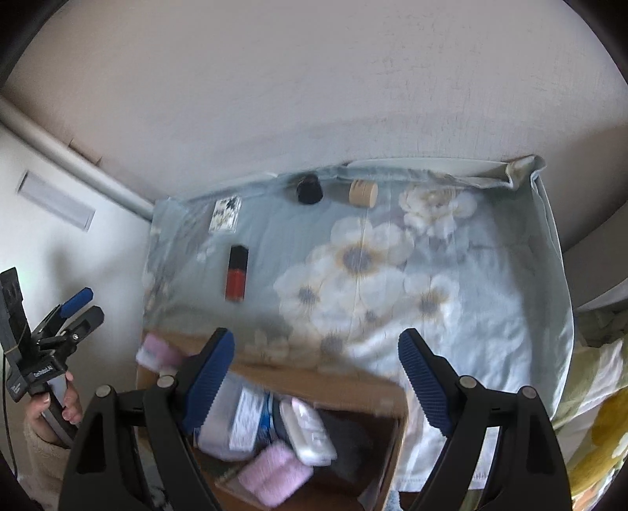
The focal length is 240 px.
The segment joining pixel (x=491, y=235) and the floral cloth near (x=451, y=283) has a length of nine centimetres.
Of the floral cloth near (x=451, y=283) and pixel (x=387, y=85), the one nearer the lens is pixel (x=387, y=85).
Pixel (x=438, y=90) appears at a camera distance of seventeen centimetres.
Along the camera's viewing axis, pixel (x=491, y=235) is twenty-five centimetres out.
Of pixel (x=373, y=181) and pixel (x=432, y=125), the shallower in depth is pixel (x=432, y=125).
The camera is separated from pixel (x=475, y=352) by twenty-one centimetres.
